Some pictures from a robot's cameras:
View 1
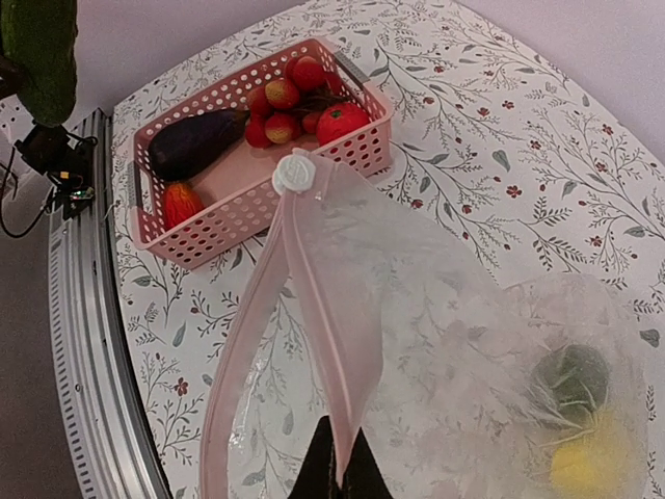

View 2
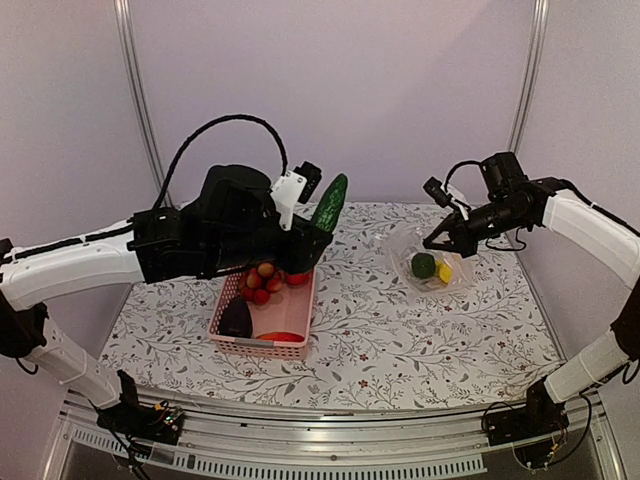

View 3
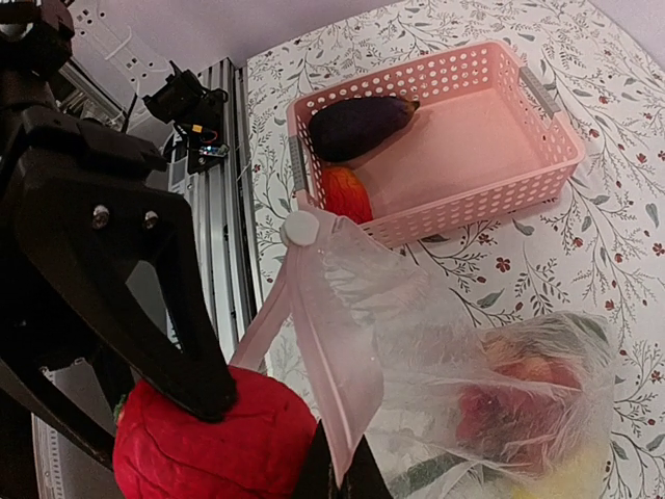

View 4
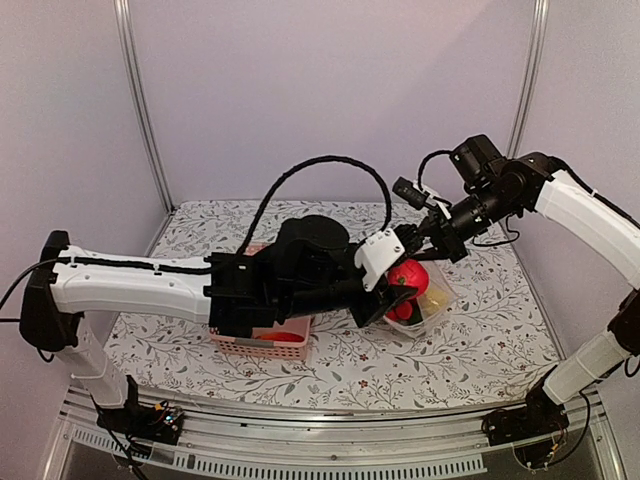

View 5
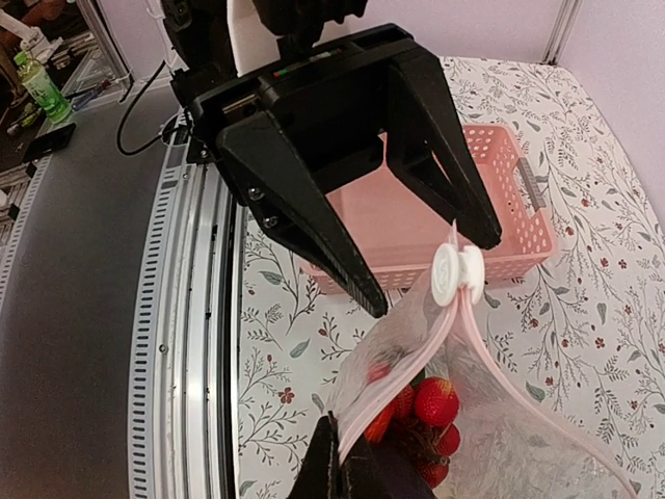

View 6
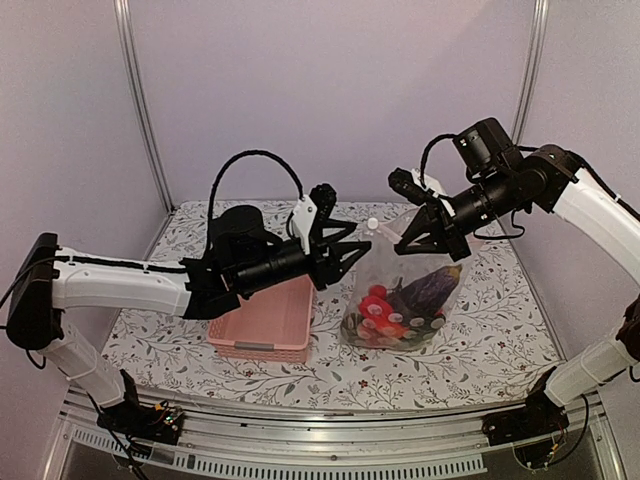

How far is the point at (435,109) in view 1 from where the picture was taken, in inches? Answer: Approximately 16.6 inches.
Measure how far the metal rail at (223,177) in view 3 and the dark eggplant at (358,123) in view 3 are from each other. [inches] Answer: 9.4 inches or so.
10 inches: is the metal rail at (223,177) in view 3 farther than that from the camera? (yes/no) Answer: yes
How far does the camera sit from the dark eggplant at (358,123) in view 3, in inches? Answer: Maybe 15.8 inches.
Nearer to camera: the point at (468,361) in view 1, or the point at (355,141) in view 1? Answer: The point at (468,361) in view 1 is in front.
